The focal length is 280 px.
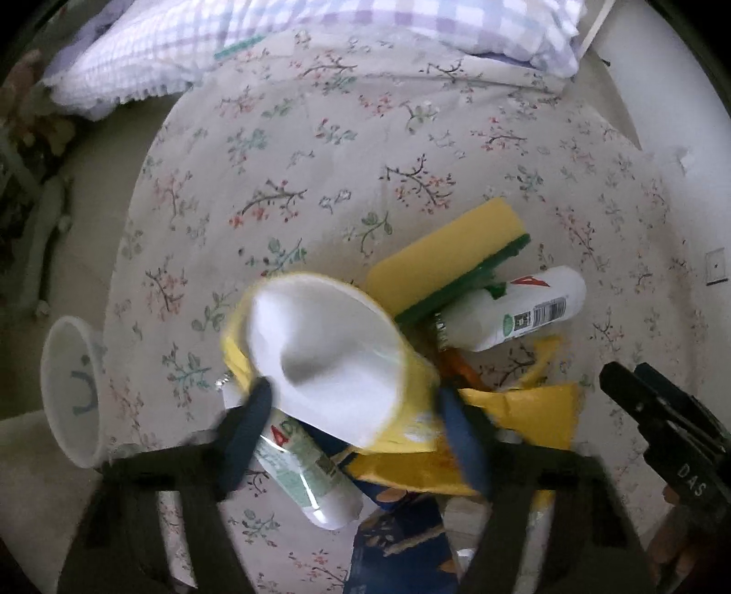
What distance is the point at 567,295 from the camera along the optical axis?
0.15 metres

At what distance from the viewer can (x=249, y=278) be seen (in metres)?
0.18

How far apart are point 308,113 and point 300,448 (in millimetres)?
263

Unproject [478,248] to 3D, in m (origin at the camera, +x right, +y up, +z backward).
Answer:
(0.056, 0.028, -0.122)

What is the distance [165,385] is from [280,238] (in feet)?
0.47

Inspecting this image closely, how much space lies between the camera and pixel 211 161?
0.20 metres

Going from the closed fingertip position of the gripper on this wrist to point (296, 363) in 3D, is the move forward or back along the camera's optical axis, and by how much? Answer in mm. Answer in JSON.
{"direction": "back", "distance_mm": 37}

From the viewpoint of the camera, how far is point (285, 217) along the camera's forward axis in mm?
190

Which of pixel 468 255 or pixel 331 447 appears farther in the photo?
pixel 331 447

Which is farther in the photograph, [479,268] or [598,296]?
[598,296]

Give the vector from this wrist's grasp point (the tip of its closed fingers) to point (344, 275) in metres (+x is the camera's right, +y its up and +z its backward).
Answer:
(-0.009, 0.056, -0.053)

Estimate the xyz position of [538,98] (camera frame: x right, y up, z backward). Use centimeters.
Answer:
(20.2, 23.5, -19.8)

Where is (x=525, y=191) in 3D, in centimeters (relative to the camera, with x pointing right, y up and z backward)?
(14.2, 9.9, -19.3)

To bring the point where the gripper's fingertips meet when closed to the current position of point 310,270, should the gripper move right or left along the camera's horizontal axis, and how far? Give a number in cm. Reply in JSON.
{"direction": "left", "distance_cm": 3.1}

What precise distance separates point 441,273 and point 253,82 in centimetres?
27.2

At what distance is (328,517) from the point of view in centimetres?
13.1

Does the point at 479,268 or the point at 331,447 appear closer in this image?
the point at 479,268

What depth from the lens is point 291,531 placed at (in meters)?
0.15

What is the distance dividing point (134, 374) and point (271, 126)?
9.73 inches

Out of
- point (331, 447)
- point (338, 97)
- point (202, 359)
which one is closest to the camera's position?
point (331, 447)

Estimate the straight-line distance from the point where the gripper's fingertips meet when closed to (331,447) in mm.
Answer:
48

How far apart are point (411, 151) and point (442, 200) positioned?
0.05m

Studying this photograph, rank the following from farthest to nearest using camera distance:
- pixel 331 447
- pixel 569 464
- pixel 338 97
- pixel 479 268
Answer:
pixel 338 97 → pixel 331 447 → pixel 479 268 → pixel 569 464

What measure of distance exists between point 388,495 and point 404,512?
0.02 metres

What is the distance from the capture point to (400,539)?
0.389 feet

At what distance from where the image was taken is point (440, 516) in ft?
0.41

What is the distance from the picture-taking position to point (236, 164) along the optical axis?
20.0 cm
